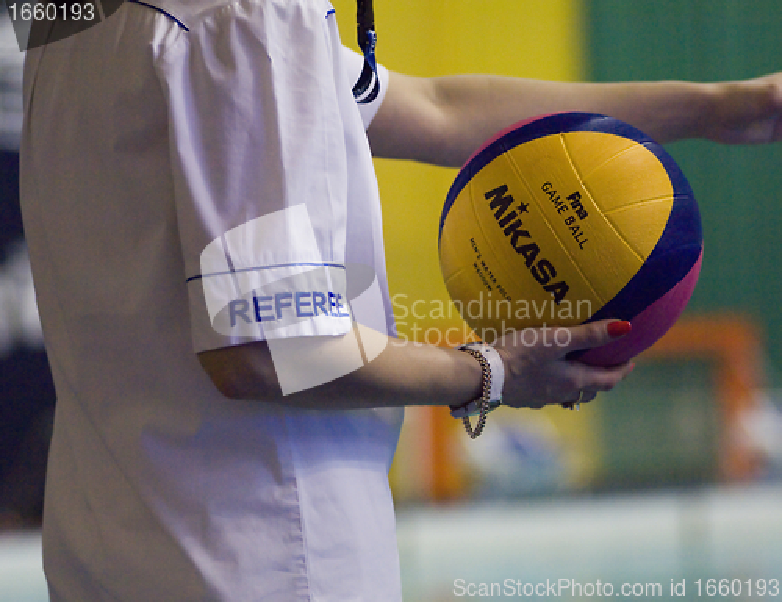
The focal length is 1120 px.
Looking at this photo, what's the depth of the yellow and blue ball @ (571,232)? Measure in metres. Digits only.
Answer:
0.917
Looking at this photo, what's the depth of pixel (740,118)? Measure in metres. Digits only.
Answer:
1.154
Looking at this photo, what's the depth of pixel (160,25)? Measure in metres. Digits only.
Answer:
0.737
Looking at this photo, what's the depth of pixel (321,355)? Measure in metres. Digits only.
Answer:
0.748
Looking at this photo, what's the depth of pixel (127,10)? Measure in metres. Digits only.
Answer:
0.766
